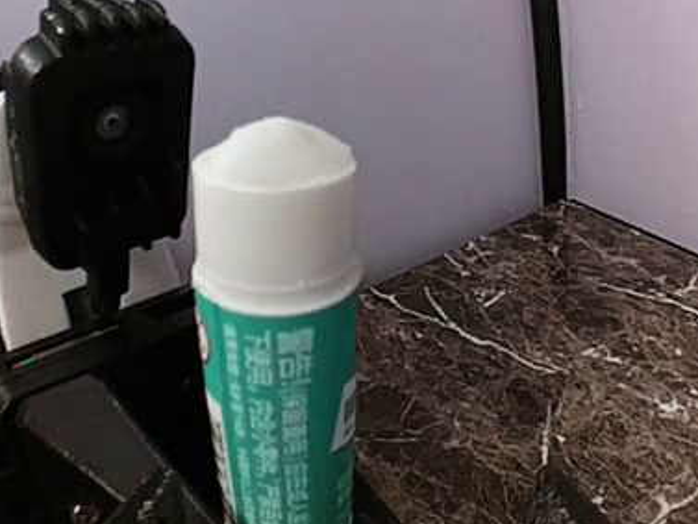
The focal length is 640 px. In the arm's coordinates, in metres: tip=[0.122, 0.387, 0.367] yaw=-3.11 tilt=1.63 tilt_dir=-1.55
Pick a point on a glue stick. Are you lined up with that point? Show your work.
Glue stick: pixel (278, 269)
Going straight down, the gripper lands at: (355, 499)
Error right in the image ~ -0.003 m
Error up in the image ~ -0.003 m
Image right, in the arm's axes = (cos(yaw), sin(yaw)) = (cos(-3.11), sin(-3.11)) = (-1.000, -0.032)
Image up, in the arm's axes = (-sin(yaw), cos(yaw)) = (0.032, -1.000)
Move = error right * image right + error up * image up = -0.003 * (-1.000, -0.032) + (-0.003) * (0.032, -1.000) = (0.003, 0.003) m
Target = tip + move = (0.122, 0.387) + (0.003, 0.003) = (0.125, 0.390) m
Length of the move = sqrt(0.003**2 + 0.003**2) = 0.004 m
Lined up (within 0.02 m)? 0.004 < 0.02, so yes
